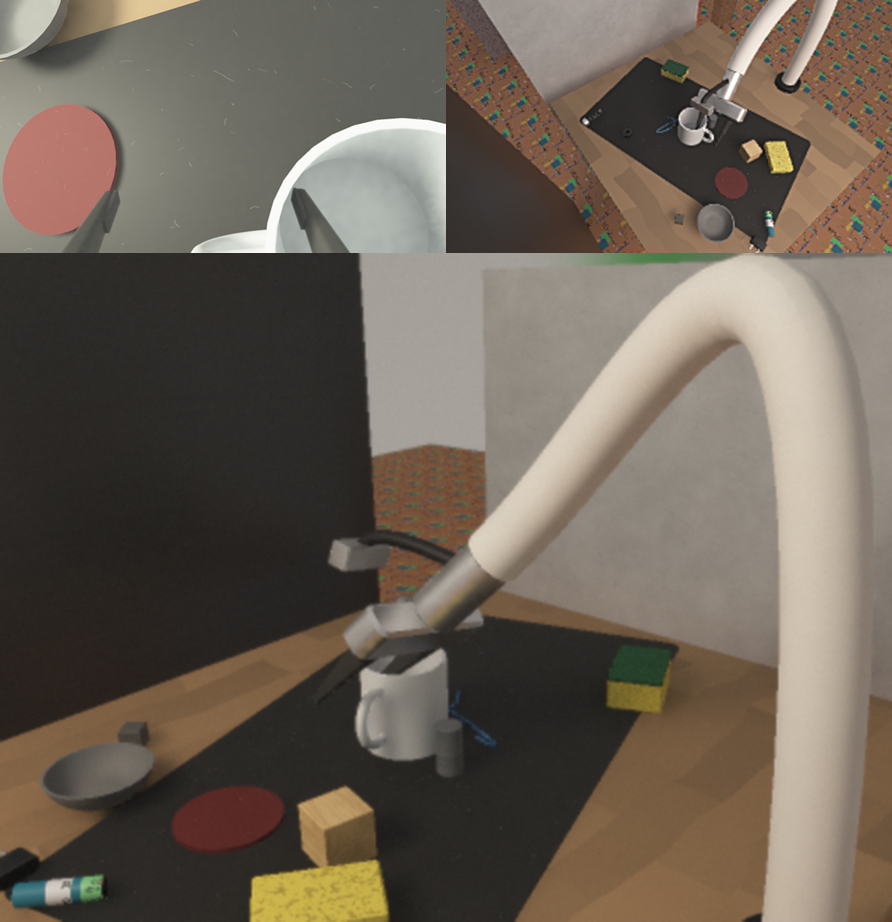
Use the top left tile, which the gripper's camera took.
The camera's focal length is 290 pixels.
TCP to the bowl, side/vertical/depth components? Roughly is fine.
15 centimeters left / 3 centimeters up / 18 centimeters forward

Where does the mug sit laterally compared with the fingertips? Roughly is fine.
9 centimeters right

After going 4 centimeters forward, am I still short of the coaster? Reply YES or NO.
YES

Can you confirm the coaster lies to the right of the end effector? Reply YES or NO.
NO

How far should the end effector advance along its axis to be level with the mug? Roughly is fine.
around 3 centimeters

